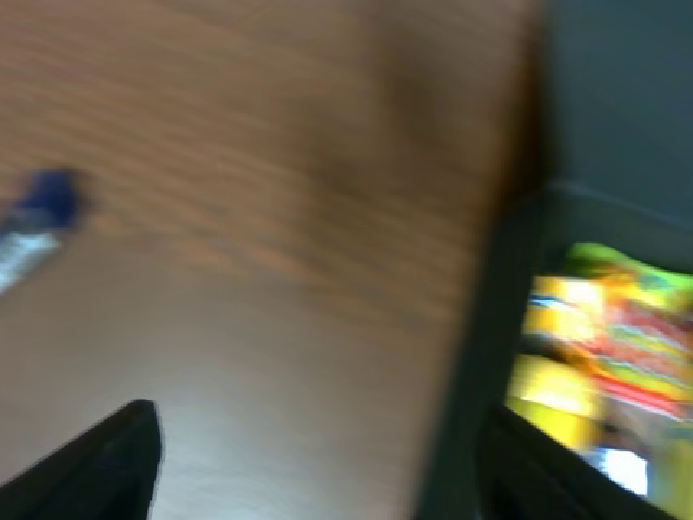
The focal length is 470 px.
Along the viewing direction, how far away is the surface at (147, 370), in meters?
0.254 m

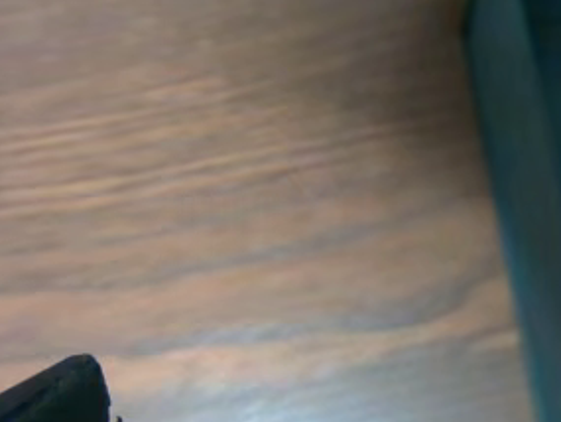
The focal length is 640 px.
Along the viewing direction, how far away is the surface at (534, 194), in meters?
0.173 m

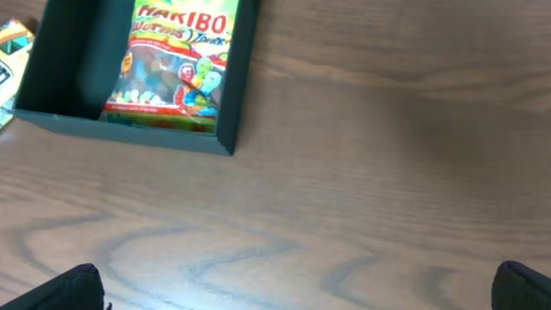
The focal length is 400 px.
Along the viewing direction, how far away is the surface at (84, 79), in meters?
0.466 m

